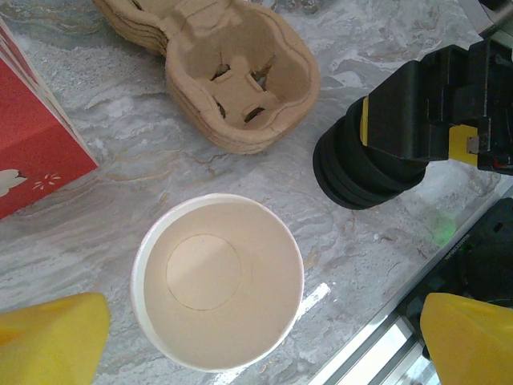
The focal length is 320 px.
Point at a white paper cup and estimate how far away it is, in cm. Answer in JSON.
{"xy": [218, 280], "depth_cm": 26.2}
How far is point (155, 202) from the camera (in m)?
0.26
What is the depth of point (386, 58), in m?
0.36
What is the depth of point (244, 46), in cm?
26.9
